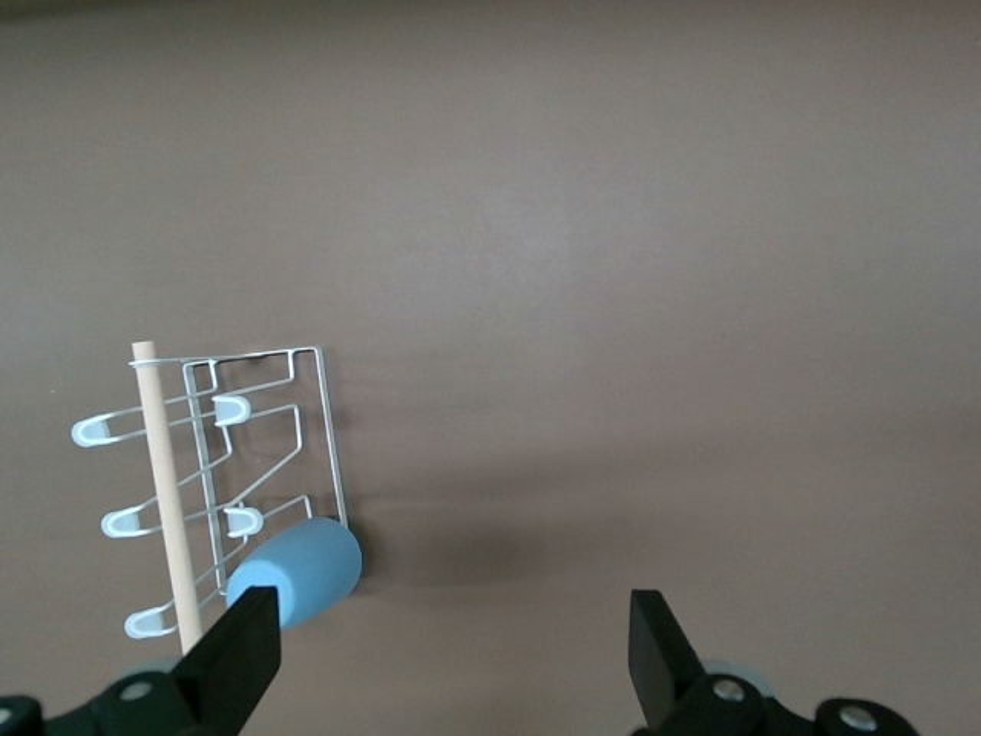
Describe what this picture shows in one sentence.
A white wire rack with a light blue cup-like object and a pale wooden rod sits on a plain brownish-grey surface, with two black gripper fingers at the bottom edge.
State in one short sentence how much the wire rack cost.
I can't tell its price from the photo.
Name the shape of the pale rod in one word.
Cylindrical
From the wrist camera view, how far is the light-blue cup @ (296, 574) from the fingertips in centimetres? Answer in JSON.
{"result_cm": 31.0}
Where is the pale wooden rod @ (167, 508) left-right relative to the gripper fingers, and how far in centimetres? Answer in JSON. Use signs: + is right.
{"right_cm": -21.3}
I need the approach-axis distance from the fingertips to the pale wooden rod @ (167, 508). Measure in centimetres. Answer in JSON.
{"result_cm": 23.4}
